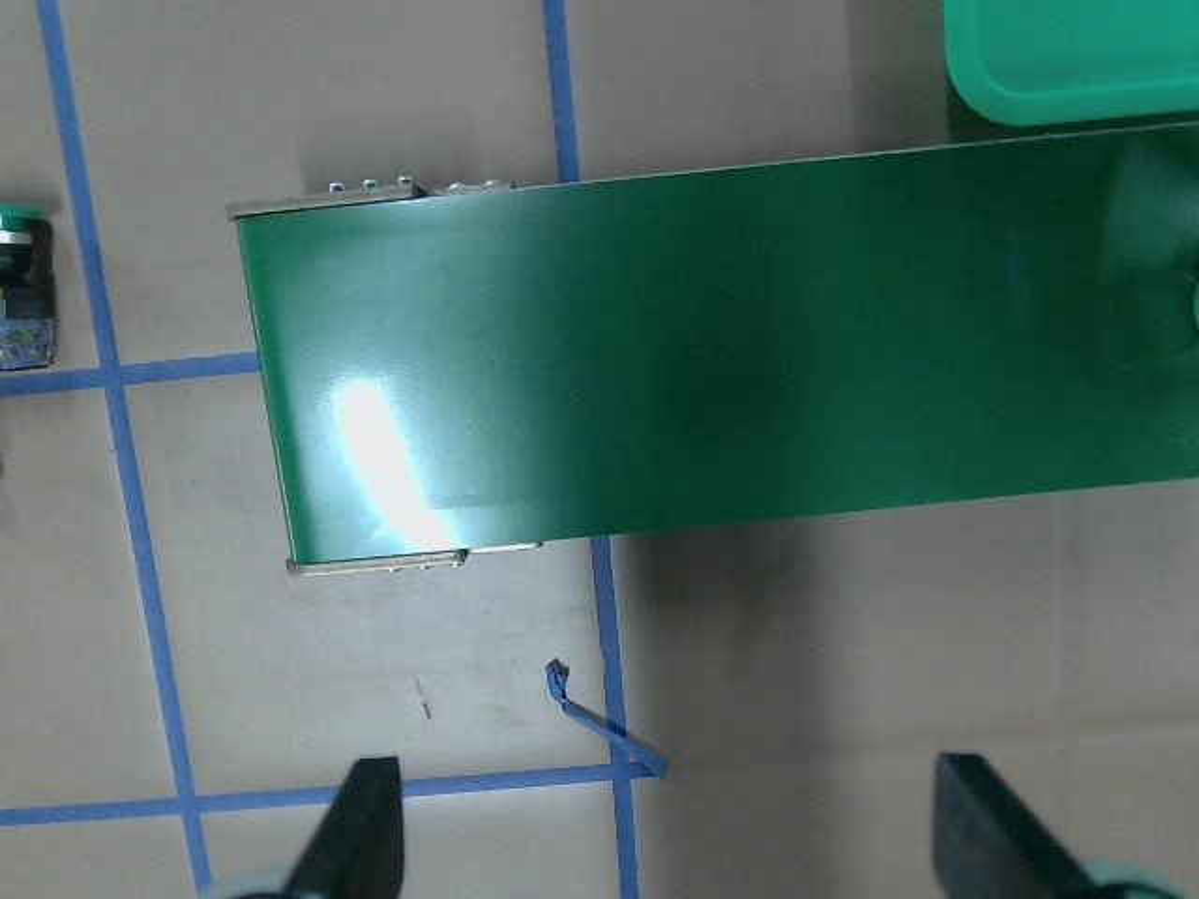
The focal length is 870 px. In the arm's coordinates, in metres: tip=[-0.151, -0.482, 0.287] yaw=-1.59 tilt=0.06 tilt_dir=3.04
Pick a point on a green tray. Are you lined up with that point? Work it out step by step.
Green tray: at (1031, 60)
Going straight down, the gripper lands at: (635, 502)
Gap right in the picture ≈ 0.191 m
Gap up in the picture ≈ 0.199 m
Picture right, in the arm's axes = (cos(yaw), sin(yaw)) = (cos(-1.59), sin(-1.59)) = (-0.019, -1.000)
Picture up, in the arm's axes = (-sin(yaw), cos(yaw)) = (1.000, -0.019)
Move = gap right · picture right + gap up · picture up = 0.191 · (-0.019, -1.000) + 0.199 · (1.000, -0.019) = (0.195, -0.195) m
New position = tip + move = (-0.151, -0.482) + (0.195, -0.195) = (0.044, -0.677) m
Length of the move = √(0.195² + (-0.195)²) = 0.276 m
Lined up (within 0.02 m)? 0.276 ≥ 0.02, so no
